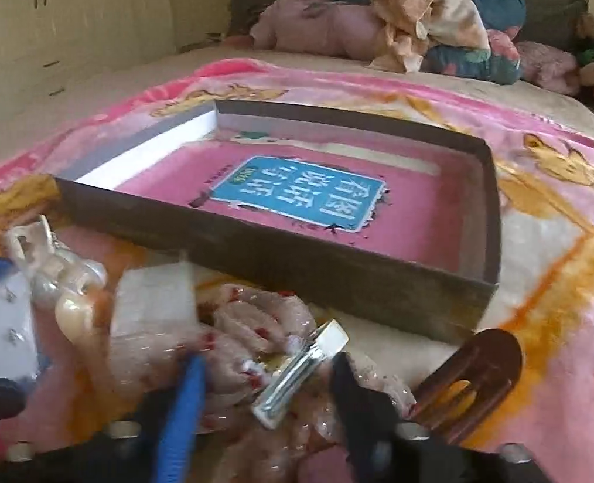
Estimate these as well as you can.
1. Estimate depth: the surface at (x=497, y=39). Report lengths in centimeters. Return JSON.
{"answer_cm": 88.9}
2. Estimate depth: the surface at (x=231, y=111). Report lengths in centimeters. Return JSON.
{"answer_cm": 39.6}
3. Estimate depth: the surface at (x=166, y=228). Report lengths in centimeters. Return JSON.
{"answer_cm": 19.5}
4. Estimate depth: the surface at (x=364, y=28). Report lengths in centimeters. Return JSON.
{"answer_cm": 106.8}
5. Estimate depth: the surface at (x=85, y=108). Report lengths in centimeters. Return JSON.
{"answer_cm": 74.2}
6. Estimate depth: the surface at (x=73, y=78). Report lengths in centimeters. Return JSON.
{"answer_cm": 191.5}
